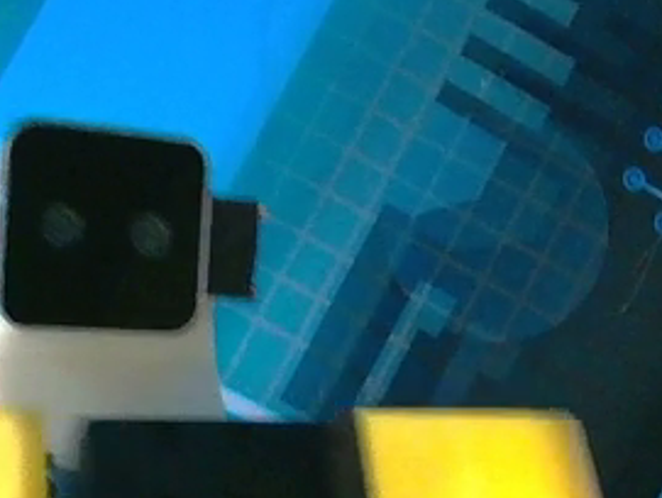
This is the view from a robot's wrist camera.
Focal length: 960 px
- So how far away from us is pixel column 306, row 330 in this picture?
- About 74.0 centimetres
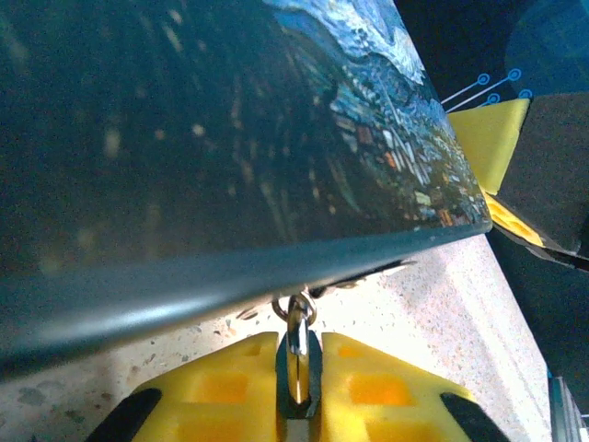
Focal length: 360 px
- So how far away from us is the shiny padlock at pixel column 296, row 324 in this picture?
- About 7.4 centimetres
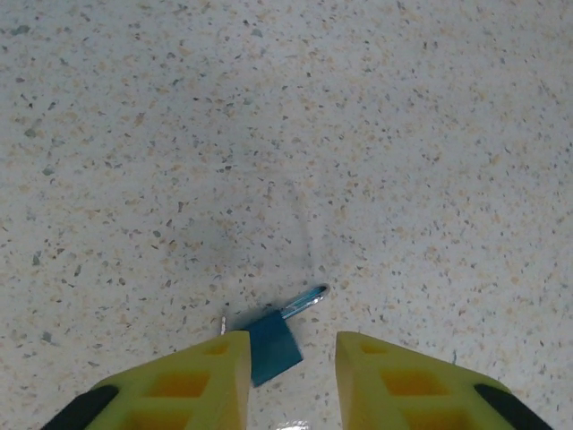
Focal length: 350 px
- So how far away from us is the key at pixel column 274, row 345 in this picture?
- About 15.2 centimetres
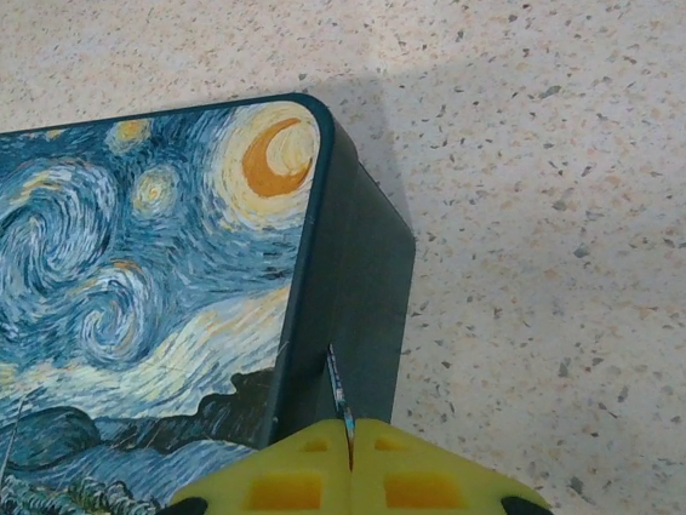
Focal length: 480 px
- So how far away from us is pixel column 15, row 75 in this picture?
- About 34.0 centimetres
